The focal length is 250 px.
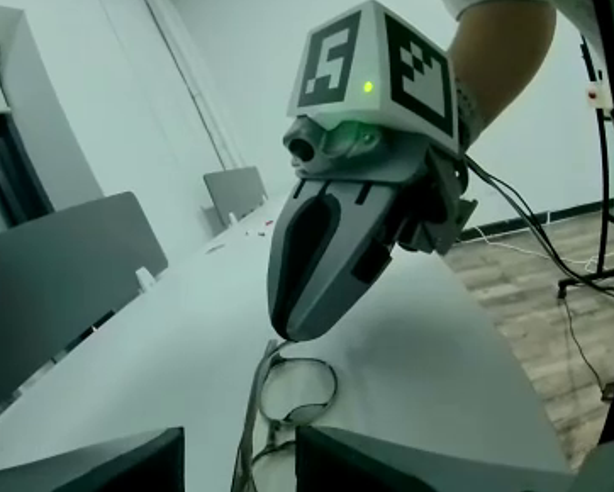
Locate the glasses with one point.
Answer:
(265, 453)

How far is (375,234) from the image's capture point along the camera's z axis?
144 mm

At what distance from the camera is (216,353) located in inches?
8.99

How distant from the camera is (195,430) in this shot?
0.14 meters

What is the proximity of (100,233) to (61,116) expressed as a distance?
0.44m

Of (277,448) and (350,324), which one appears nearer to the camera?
(277,448)

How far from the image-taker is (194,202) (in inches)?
44.86

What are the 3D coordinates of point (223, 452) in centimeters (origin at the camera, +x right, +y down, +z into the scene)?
(-4.7, 12.7, 12.0)

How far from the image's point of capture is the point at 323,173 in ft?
0.60

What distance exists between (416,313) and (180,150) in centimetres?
130.5

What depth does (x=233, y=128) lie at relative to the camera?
5.745 ft

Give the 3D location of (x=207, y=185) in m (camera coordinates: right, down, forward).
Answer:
(-0.408, -0.269, 1.048)

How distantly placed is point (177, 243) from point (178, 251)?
0.04 metres

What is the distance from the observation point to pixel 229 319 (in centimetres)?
29.4

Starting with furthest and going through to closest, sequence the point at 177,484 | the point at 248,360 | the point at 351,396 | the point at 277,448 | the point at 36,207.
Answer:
the point at 36,207, the point at 248,360, the point at 351,396, the point at 277,448, the point at 177,484

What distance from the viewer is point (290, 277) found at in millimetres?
177

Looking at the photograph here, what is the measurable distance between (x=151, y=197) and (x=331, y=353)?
2.965 ft

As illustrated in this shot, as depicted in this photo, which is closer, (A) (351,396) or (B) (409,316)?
(A) (351,396)
